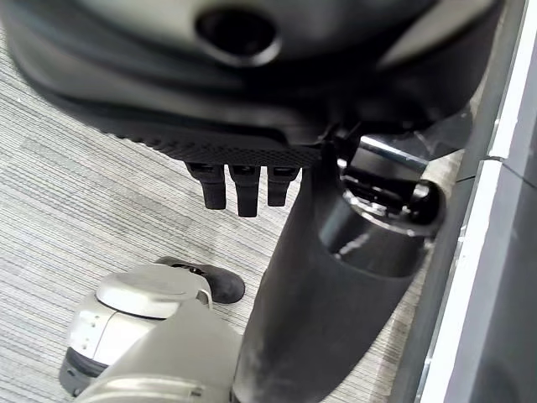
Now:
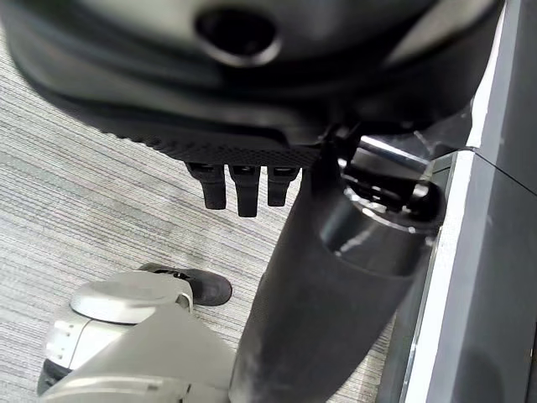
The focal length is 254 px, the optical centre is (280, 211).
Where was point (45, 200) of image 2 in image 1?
[70, 189]
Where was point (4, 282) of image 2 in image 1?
[27, 266]
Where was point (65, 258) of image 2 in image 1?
[86, 246]
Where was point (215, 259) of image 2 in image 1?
[230, 257]
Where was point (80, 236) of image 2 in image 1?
[101, 226]
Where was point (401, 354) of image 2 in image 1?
[414, 366]
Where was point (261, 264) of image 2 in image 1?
hidden
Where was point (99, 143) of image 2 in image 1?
hidden
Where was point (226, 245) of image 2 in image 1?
[241, 243]
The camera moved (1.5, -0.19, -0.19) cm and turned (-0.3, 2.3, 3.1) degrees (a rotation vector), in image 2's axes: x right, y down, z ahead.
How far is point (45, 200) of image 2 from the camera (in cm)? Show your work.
Same point in image 1: (70, 189)
Lens distortion: small
Without the rotation = (70, 189) rotated by (0.3, -2.3, -3.1) degrees = (51, 199)
Shift in x = 51 - 45 = 6 px, too small to triangulate
Depth by eye ≈ 47.8 cm
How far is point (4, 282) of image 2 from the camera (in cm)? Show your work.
Same point in image 1: (27, 266)
Lens distortion: small
Without the rotation = (27, 266) rotated by (0.3, -2.3, -3.1) degrees = (10, 281)
Shift in x = 10 - 4 = 6 px, too small to triangulate
Depth by eye ≈ 45.4 cm
